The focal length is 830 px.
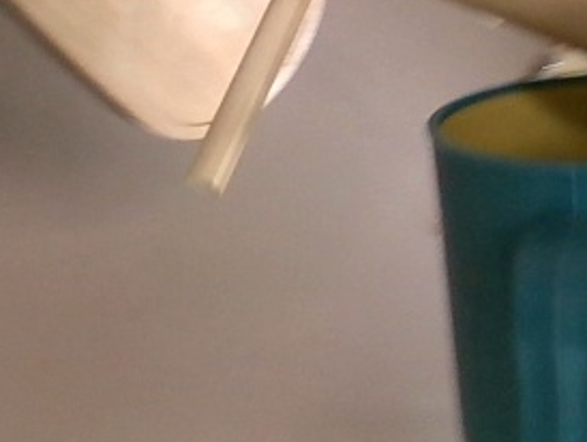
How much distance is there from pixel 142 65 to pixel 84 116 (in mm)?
35

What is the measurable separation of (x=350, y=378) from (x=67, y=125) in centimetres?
44.4

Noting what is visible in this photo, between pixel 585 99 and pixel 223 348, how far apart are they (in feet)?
1.306

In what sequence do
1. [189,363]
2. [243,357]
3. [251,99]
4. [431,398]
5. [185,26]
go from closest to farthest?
[251,99] < [185,26] < [189,363] < [243,357] < [431,398]

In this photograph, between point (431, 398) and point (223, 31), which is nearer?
point (223, 31)

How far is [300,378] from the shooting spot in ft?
2.198

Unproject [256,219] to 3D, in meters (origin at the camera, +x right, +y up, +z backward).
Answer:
(-0.024, 0.001, -0.510)

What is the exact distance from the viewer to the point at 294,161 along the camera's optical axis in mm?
511

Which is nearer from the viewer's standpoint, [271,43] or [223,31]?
[271,43]

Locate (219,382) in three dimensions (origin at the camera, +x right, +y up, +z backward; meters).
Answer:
(-0.052, -0.113, -0.577)

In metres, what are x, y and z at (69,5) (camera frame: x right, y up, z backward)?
(-0.089, 0.086, -0.324)

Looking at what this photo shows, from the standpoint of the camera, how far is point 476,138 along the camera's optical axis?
19.4cm

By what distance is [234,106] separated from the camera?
197 millimetres

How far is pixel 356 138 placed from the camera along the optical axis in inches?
21.74

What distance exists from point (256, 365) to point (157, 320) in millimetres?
134

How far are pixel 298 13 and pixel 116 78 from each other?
0.173 meters

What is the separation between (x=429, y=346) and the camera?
0.851 metres

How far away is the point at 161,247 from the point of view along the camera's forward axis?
457mm

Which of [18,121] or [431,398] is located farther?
[431,398]

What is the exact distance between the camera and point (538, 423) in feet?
0.569

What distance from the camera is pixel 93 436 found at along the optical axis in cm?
49.5

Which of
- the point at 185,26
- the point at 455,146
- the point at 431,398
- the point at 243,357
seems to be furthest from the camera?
the point at 431,398

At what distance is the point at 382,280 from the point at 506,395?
512 millimetres
